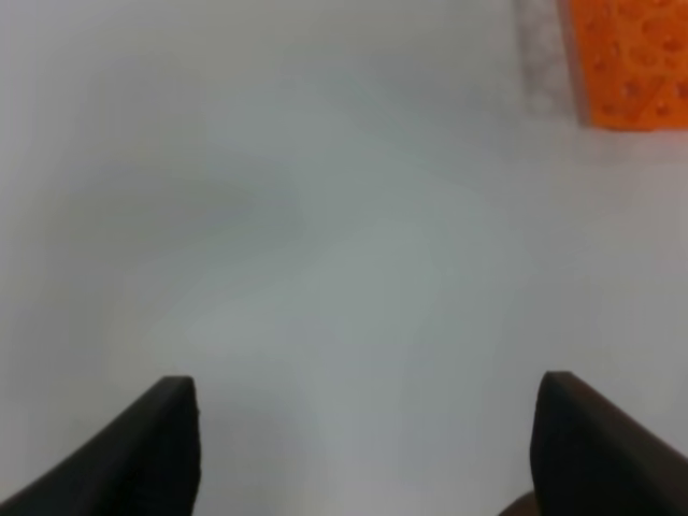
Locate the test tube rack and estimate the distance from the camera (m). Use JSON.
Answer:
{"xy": [630, 65], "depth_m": 0.406}

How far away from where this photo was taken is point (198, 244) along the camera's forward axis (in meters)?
0.377

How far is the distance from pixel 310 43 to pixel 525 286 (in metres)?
0.221

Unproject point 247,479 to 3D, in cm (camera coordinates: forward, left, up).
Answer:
(31.9, 4.6, -10.9)

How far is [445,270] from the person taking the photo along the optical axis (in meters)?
0.378

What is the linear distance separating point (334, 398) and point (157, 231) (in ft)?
0.463

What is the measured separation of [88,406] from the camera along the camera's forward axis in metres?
0.332

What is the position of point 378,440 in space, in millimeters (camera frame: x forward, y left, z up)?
(330, -18, -93)

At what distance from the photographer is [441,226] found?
391 mm

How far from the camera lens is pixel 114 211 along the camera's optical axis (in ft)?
1.262

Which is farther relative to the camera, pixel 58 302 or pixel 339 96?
pixel 339 96

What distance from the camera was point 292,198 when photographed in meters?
0.395

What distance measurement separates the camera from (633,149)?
422 mm

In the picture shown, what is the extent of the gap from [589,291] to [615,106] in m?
0.131

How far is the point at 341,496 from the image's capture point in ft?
1.042

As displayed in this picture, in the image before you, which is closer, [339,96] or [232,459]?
[232,459]

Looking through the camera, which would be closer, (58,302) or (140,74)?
(58,302)

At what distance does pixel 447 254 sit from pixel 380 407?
0.329ft
